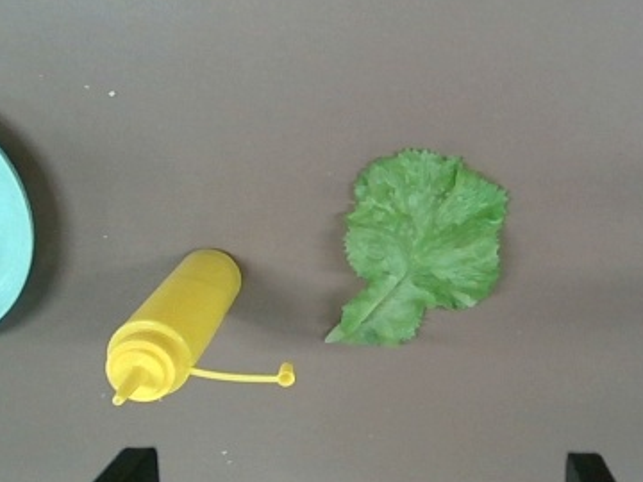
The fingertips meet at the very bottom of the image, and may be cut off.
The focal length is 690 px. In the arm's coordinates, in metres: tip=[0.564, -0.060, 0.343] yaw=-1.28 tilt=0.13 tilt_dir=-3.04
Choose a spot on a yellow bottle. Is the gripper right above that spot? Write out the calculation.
Yellow bottle: at (158, 345)
Spot straight below the gripper: (406, 183)
Error right in the picture ~ -0.133 m
Error up in the picture ~ -0.061 m
Picture right, in the arm's axes = (cos(yaw), sin(yaw)) = (cos(-1.28), sin(-1.28)) = (0.287, -0.958)
Picture up, in the arm's axes = (-sin(yaw), cos(yaw)) = (0.958, 0.287)
Move = error right * picture right + error up * picture up = -0.133 * (0.287, -0.958) + (-0.061) * (0.958, 0.287) = (-0.097, 0.110) m
Target = tip + move = (0.564, -0.060) + (-0.097, 0.110) = (0.467, 0.050) m
Distance to move = sqrt((-0.097)**2 + 0.110**2) = 0.147 m
Lined up (within 0.02 m)? 0.147 >= 0.02, so no
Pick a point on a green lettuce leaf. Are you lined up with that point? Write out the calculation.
Green lettuce leaf: at (424, 222)
Spot straight below the gripper: (406, 183)
Error right in the picture ~ 0.012 m
Error up in the picture ~ -0.027 m
Picture right, in the arm's axes = (cos(yaw), sin(yaw)) = (cos(-1.28), sin(-1.28)) = (0.287, -0.958)
Picture up, in the arm's axes = (-sin(yaw), cos(yaw)) = (0.958, 0.287)
Move = error right * picture right + error up * picture up = 0.012 * (0.287, -0.958) + (-0.027) * (0.958, 0.287) = (-0.022, -0.019) m
Target = tip + move = (0.564, -0.060) + (-0.022, -0.019) = (0.542, -0.079) m
Distance to move = sqrt((-0.022)**2 + (-0.019)**2) = 0.029 m
Lined up (within 0.02 m)? 0.029 >= 0.02, so no
